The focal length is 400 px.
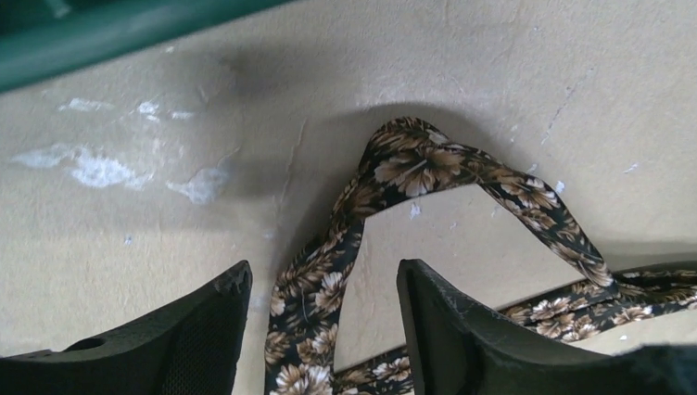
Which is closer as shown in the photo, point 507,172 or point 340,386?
point 507,172

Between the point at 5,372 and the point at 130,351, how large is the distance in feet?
0.088

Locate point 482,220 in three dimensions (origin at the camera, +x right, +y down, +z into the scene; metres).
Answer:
(0.063, 0.011, 0.187)

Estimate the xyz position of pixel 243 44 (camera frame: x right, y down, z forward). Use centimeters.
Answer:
(-3.4, -4.9, 12.7)

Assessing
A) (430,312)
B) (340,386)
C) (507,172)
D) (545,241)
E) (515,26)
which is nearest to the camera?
(430,312)

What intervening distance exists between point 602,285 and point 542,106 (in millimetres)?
115

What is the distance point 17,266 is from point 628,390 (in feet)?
0.644

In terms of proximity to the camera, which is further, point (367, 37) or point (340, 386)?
point (340, 386)

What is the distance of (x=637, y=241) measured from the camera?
0.218 metres

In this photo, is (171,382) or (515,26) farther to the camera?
(515,26)

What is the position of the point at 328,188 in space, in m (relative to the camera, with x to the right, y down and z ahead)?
(-0.008, -0.004, 0.162)

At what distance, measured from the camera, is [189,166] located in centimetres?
14.6

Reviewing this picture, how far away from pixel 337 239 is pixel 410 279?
0.112ft

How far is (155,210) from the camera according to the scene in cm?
15.4

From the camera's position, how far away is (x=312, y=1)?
4.90 inches

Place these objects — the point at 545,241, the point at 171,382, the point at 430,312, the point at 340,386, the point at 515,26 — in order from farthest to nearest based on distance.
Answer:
the point at 340,386, the point at 545,241, the point at 515,26, the point at 430,312, the point at 171,382

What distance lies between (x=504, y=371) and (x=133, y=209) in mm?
141

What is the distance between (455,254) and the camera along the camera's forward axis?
7.73 inches

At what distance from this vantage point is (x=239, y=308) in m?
0.131

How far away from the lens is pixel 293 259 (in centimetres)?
17.8

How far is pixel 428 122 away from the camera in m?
0.154

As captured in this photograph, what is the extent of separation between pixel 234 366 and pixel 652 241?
231mm

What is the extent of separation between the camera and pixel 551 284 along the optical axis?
8.82 inches
